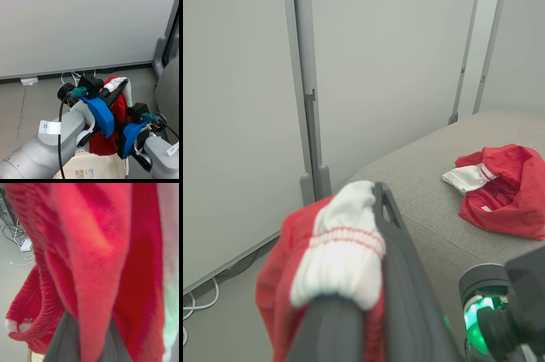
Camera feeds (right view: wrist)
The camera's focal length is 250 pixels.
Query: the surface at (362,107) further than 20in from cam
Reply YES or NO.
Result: YES
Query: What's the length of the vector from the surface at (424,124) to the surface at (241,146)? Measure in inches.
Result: 37.9in
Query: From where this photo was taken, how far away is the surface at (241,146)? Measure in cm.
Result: 63.3cm
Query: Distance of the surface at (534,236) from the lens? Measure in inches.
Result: 15.3in
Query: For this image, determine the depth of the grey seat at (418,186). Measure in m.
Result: 0.537m
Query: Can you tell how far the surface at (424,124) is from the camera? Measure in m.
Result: 1.317m
